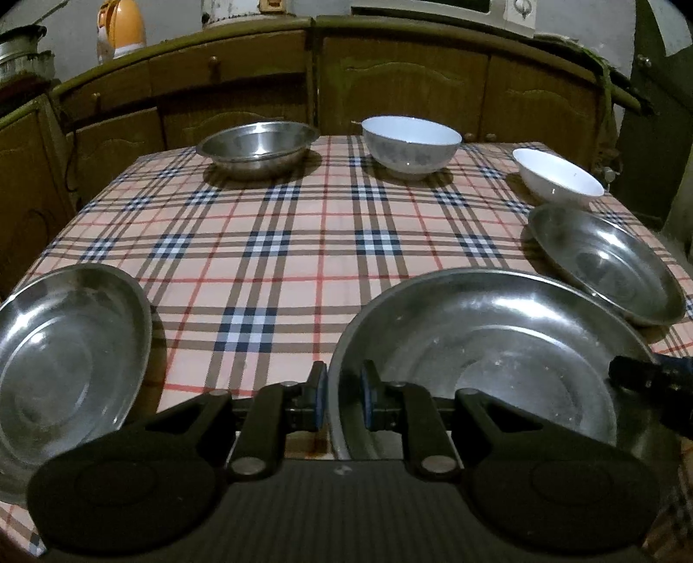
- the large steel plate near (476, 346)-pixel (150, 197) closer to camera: the large steel plate near (476, 346)
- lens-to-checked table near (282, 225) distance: 0.30 meters
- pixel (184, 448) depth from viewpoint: 0.06 meters
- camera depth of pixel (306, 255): 0.27 meters
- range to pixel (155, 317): 0.21 meters
